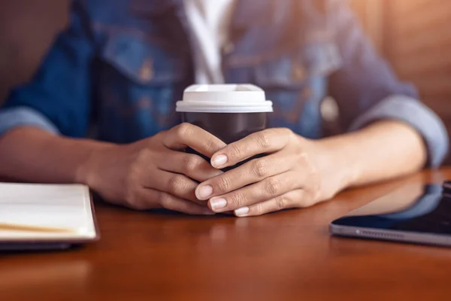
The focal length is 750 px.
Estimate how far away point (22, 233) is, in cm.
59.3
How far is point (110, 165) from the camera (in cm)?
80.2
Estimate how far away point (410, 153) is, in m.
1.002
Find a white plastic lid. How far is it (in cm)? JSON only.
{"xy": [224, 99], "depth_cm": 70.7}
